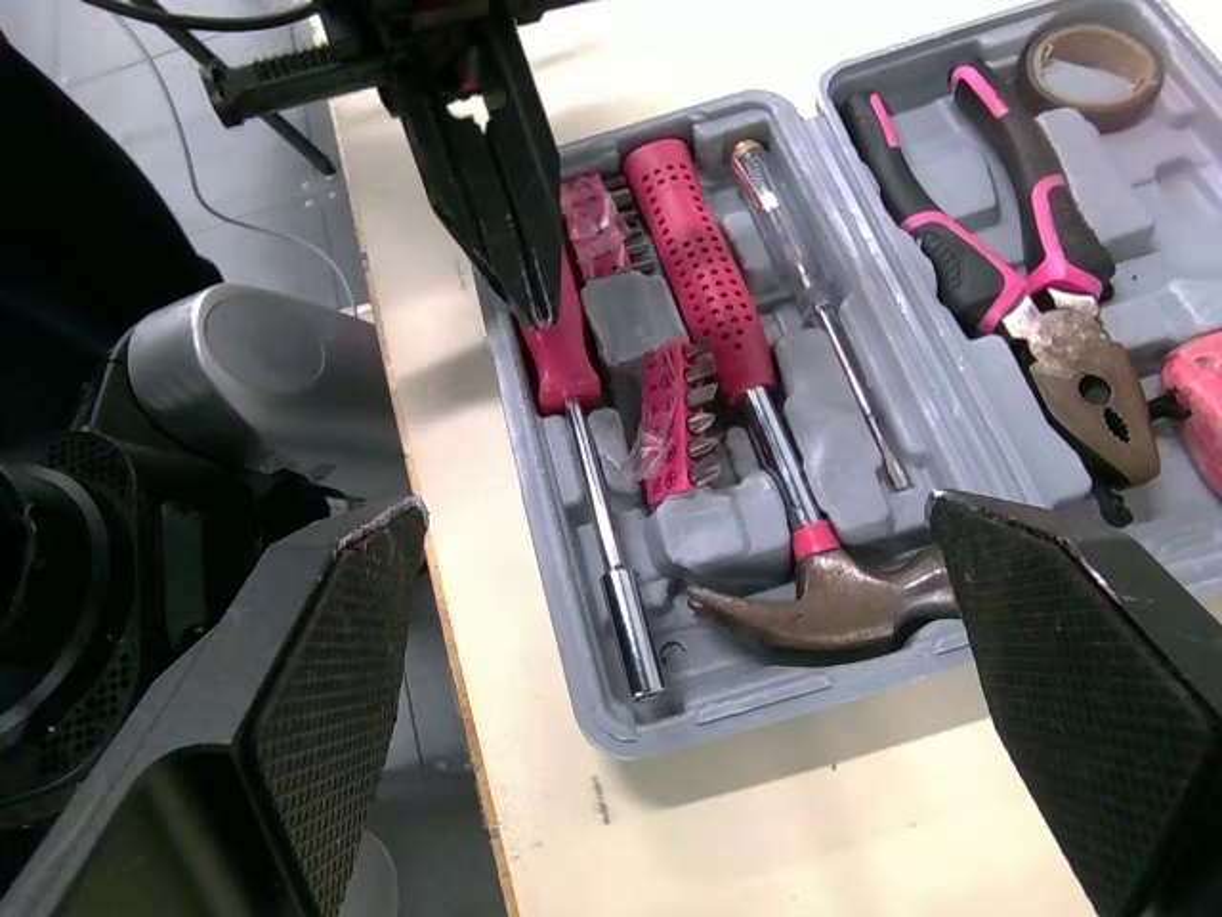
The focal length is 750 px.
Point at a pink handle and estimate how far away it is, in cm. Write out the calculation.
Pixel: (697, 262)
Endpoints: (670, 282), (731, 256)
Size in pixels = sqrt((731 - 670)^2 + (282 - 256)^2) = 66 px
Real size ≈ 2.1 cm
Depth = focal length * real size / size in pixels = 750 * 2.1 / 66 = 23.9 cm
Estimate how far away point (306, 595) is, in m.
0.069
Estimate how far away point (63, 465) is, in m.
0.271
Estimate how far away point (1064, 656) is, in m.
0.073
